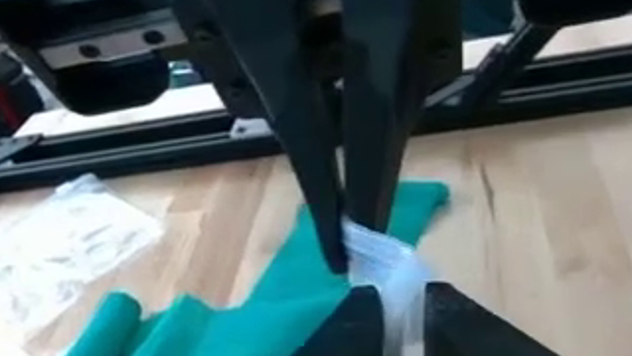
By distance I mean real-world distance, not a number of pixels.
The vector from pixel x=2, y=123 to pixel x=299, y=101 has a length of 2780 mm.
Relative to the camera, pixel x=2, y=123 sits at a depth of 2625 mm.
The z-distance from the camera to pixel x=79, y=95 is 206 mm.
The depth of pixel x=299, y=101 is 152 mm.
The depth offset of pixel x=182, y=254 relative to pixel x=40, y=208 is -98 mm.
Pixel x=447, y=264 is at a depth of 429 mm.
